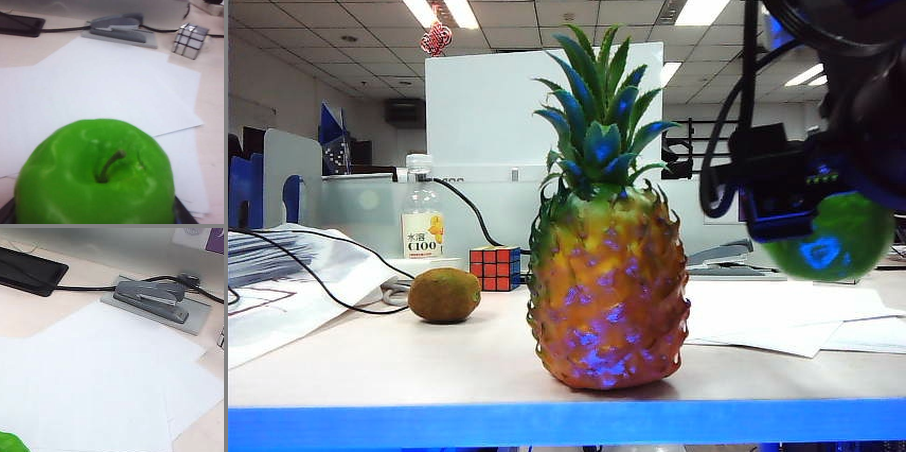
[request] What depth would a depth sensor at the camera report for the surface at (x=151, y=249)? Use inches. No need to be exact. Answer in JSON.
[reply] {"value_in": 34}
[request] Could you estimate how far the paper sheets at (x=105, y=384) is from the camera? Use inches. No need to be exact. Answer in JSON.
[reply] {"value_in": 27}
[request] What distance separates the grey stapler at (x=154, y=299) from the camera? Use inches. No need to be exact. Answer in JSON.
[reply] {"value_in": 32}
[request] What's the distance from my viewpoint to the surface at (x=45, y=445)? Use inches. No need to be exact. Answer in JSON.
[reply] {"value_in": 23}
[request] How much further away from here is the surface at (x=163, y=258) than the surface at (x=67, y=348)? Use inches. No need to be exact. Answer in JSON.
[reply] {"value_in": 6}
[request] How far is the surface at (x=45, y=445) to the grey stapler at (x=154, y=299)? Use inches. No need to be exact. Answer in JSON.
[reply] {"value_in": 13}
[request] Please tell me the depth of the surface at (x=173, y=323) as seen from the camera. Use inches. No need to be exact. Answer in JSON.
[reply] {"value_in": 32}
